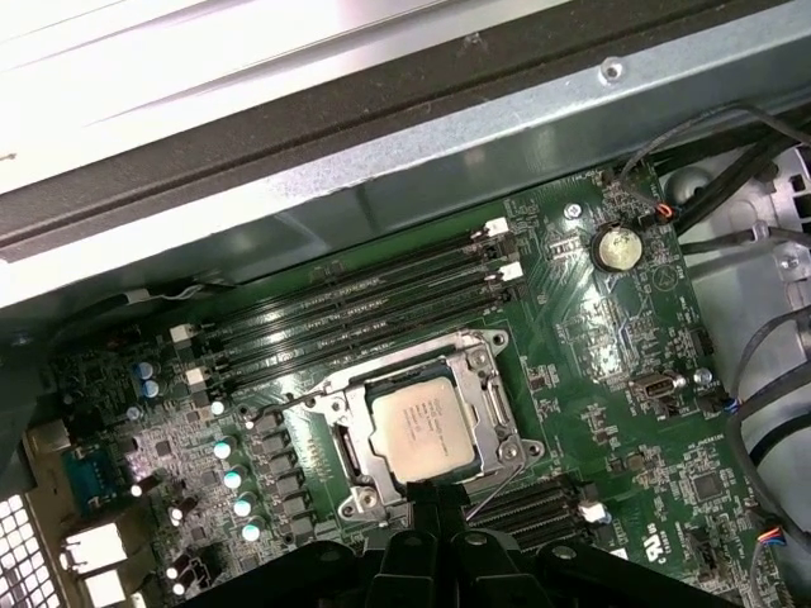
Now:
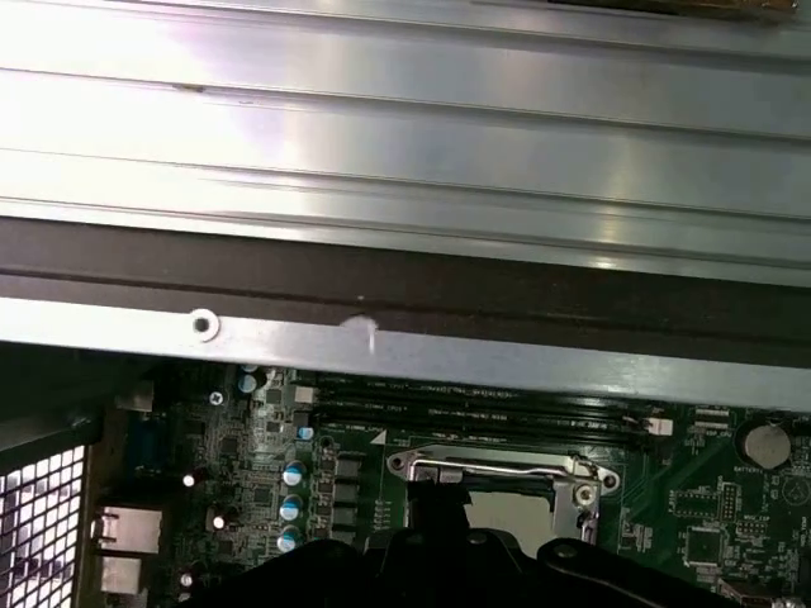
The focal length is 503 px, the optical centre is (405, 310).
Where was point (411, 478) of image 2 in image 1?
[324, 408]
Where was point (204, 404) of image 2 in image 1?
[127, 423]
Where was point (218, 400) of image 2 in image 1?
[136, 414]
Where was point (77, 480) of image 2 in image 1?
[26, 525]
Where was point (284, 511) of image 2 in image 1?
[228, 481]
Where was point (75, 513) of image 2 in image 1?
[37, 553]
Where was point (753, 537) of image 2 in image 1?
[644, 334]
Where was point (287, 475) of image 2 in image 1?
[217, 451]
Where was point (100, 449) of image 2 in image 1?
[41, 493]
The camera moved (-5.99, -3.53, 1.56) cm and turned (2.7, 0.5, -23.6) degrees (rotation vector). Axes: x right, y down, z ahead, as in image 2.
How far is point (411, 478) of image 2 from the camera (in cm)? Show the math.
Same point in image 1: (324, 408)
Lens distortion: small
Without the rotation = (324, 408) rotated by (-2.7, -0.5, 23.6) degrees = (281, 390)
Parallax in x = 281 - 411 = -130 px
Pixels from centre = 281 - 405 = -124 px
Depth = (focal length * move right - pixels from centre * move ahead) / parallax = (503 * (-5.99) - (-124) * 1.56) / (-130) = (-3012.97 - (-193.44)) / (-130) = -2819.53 / (-130) = 21.7 cm
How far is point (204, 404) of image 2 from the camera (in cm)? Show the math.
Same point in image 1: (127, 423)
Lens distortion: small
Without the rotation = (127, 423) rotated by (-2.7, -0.5, 23.6) degrees = (92, 324)
Parallax in x = 92 - 204 = -112 px
Pixels from centre = 92 - 405 = -313 px
Depth = (focal length * move right - pixels from centre * move ahead) / parallax = (503 * (-5.99) - (-313) * 1.56) / (-112) = (-3012.97 - (-488.28)) / (-112) = -2524.69 / (-112) = 22.5 cm
